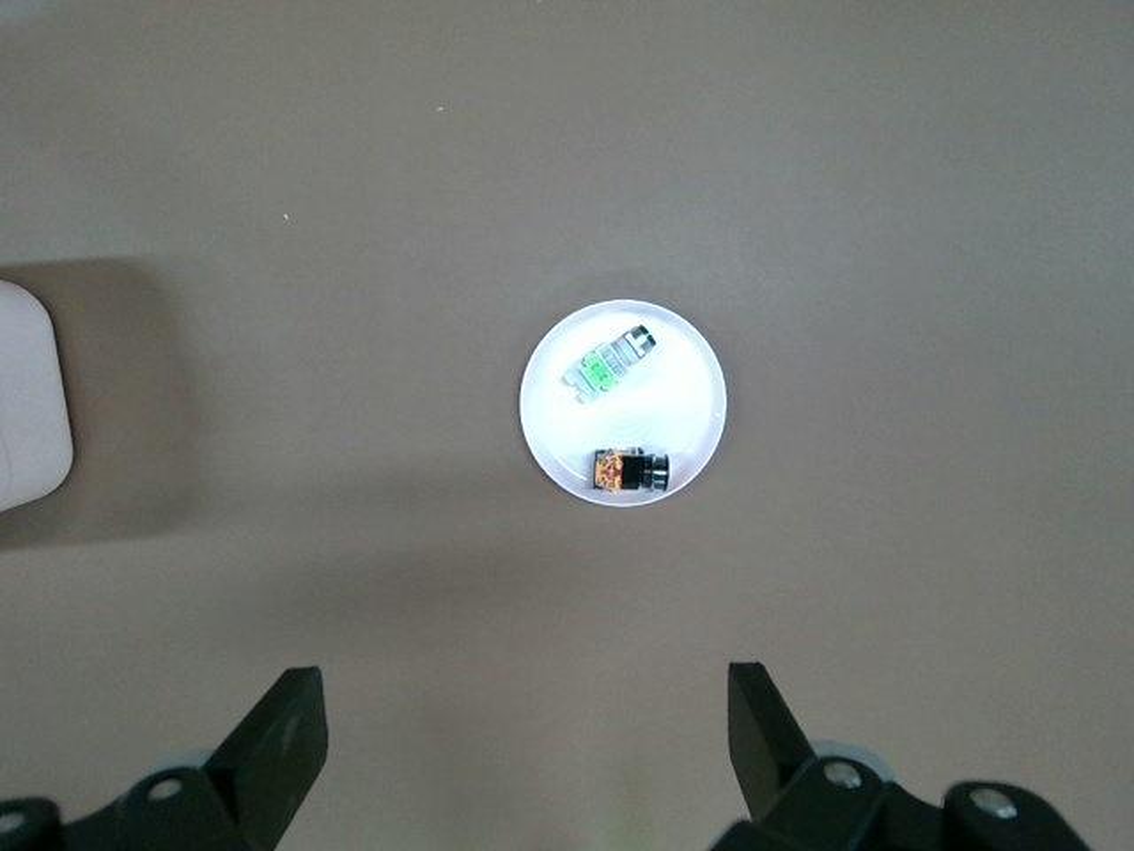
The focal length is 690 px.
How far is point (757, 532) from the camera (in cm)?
64.2
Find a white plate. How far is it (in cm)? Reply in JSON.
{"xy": [667, 406], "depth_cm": 62.7}
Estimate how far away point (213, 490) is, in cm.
63.4
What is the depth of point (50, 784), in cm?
65.9
